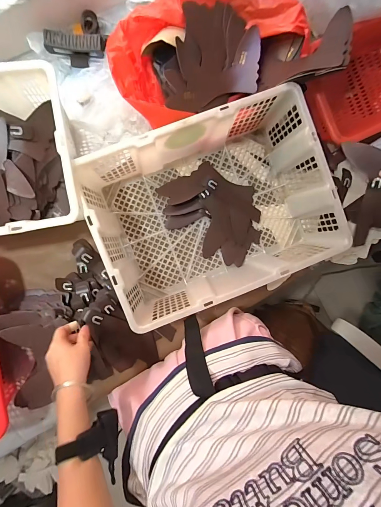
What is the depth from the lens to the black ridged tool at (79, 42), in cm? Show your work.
Edge pixels: (44, 48), (98, 23)
Actual size parallel to the image plane ≈ 13.6 cm
Size in pixels = √((98 − 44)² + (48 − 23)²) = 60 px
Focal length ≈ 280 px
Depth = focal length × actual size ÷ size in pixels = 280 × 13.6 ÷ 60 = 63.5 cm
